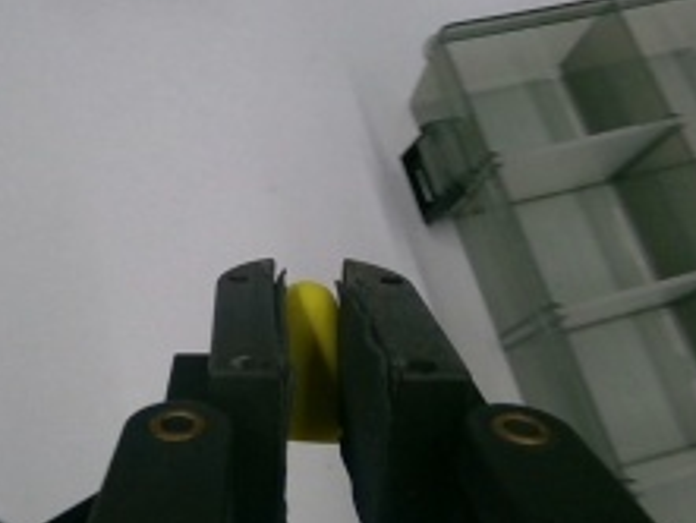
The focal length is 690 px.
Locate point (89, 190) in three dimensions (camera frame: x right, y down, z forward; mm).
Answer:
(-91, -25, 231)

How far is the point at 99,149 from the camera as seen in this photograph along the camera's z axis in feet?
0.777

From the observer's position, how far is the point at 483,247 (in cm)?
23.1

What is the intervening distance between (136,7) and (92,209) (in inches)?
3.46

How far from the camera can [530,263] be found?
20.4 cm

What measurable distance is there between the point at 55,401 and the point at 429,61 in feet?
0.537

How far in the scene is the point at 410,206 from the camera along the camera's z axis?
250 millimetres

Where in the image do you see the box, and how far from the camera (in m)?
[675,250], 0.244 m

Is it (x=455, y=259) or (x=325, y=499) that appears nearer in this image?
(x=325, y=499)

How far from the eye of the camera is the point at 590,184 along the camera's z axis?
262 millimetres

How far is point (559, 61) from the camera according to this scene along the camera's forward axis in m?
0.270

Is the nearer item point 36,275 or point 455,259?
point 36,275

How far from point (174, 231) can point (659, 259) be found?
0.165 m

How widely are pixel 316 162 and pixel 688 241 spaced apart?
12.3cm

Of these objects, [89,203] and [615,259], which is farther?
[615,259]

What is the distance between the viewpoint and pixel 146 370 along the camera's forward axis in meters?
0.214

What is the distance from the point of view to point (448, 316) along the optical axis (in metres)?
0.238

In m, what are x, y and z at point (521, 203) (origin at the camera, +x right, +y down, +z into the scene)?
(0.060, -0.021, 0.257)
